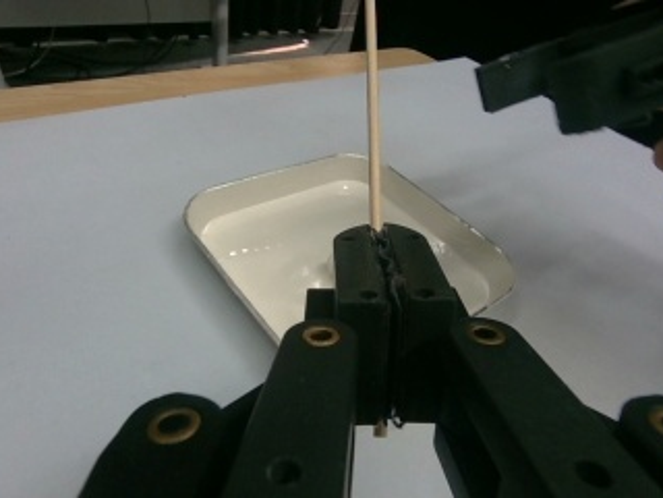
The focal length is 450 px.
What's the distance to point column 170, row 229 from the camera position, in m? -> 0.261
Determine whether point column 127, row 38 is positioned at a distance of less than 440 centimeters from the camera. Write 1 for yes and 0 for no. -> 1
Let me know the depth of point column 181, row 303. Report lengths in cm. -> 22.3
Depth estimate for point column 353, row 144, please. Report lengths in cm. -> 37.2
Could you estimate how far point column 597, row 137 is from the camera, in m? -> 0.476
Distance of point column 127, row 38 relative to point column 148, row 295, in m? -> 2.084
